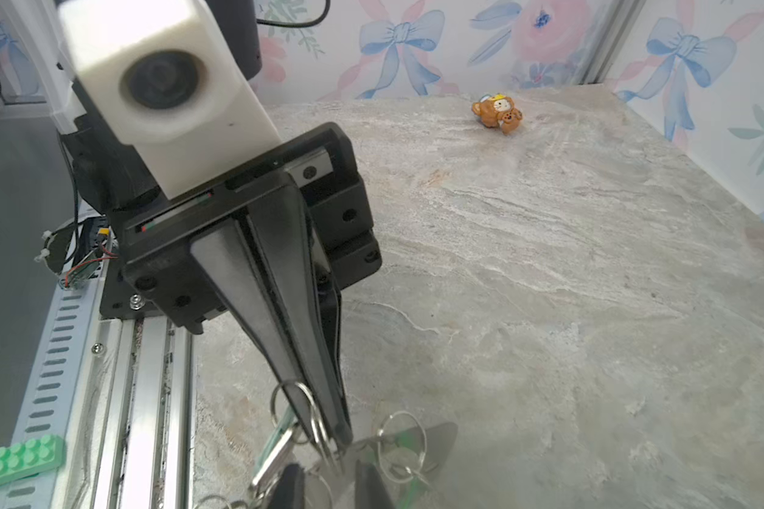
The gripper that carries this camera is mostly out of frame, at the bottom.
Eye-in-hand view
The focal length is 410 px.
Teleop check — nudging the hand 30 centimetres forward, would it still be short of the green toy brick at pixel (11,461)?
no
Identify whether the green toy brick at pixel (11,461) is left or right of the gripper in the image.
left
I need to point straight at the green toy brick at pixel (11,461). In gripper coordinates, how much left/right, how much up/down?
left: 23.7 centimetres; down: 17.2 centimetres
